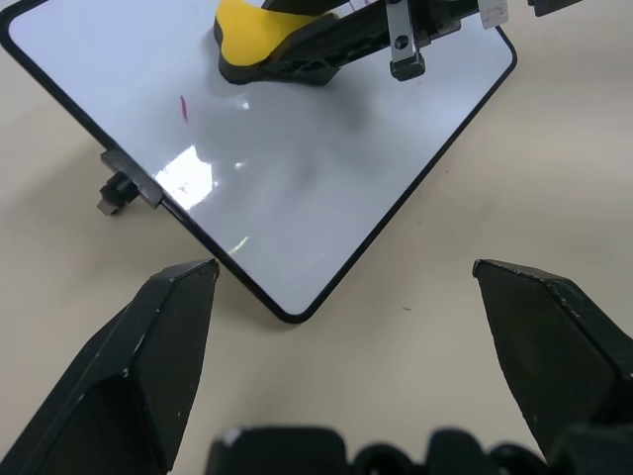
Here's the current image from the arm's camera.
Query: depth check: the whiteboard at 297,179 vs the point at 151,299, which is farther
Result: The whiteboard at 297,179 is more distant.
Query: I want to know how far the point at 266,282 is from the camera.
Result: I'd say 184 millimetres.
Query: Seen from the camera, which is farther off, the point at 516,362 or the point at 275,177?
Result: The point at 275,177.
